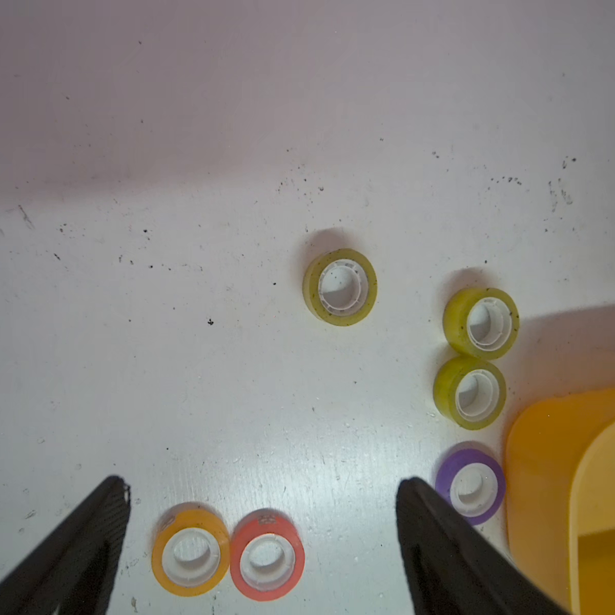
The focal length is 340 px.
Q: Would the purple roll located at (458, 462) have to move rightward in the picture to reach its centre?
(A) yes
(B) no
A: (B) no
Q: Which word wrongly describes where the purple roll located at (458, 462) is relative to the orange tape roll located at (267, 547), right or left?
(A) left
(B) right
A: (A) left
